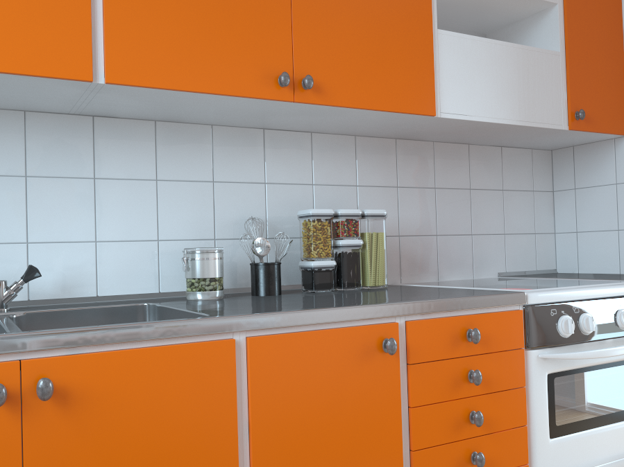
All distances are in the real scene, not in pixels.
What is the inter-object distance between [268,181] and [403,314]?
2.56 feet

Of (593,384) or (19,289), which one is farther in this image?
(593,384)

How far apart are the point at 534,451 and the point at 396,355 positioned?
56 centimetres

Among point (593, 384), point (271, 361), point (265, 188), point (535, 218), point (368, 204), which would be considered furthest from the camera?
point (535, 218)

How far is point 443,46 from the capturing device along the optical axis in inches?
80.0

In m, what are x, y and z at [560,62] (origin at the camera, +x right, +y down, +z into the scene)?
(0.91, -0.63, 2.32)

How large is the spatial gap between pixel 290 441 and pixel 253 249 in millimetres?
644

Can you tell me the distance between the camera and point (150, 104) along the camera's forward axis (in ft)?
5.54

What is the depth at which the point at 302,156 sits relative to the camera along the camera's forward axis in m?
2.15

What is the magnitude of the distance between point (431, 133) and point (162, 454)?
1.55 meters

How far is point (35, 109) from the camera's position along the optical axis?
1.68 m

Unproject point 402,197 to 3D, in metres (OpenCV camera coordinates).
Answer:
(0.35, -0.14, 2.37)

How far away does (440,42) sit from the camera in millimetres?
2027

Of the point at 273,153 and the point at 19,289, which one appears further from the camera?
the point at 273,153

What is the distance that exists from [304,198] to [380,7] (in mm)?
664

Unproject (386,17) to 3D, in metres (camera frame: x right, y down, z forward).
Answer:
(0.23, -0.66, 1.90)

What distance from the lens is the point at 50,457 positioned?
1.07m

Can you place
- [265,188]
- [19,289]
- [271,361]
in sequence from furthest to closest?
[265,188] > [19,289] > [271,361]

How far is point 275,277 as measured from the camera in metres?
1.84

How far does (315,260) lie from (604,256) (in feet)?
4.49

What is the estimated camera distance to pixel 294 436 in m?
1.33

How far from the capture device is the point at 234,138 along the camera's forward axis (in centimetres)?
202
